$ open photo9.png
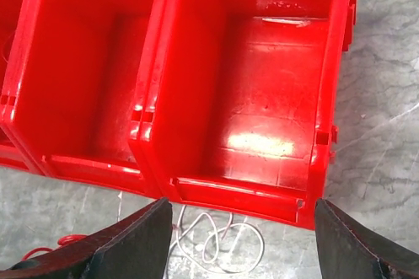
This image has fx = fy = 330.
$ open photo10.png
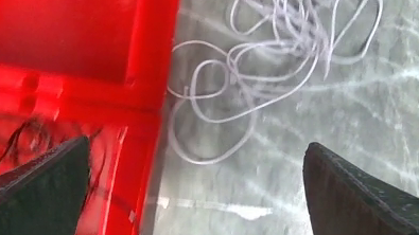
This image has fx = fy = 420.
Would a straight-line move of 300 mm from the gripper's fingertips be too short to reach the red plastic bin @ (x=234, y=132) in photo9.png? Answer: no
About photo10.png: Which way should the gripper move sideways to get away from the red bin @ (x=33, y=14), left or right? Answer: right
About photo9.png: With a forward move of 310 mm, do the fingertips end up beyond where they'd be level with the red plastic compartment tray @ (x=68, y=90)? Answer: yes
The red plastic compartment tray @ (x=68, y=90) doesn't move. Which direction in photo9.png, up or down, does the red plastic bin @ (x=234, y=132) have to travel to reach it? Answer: up
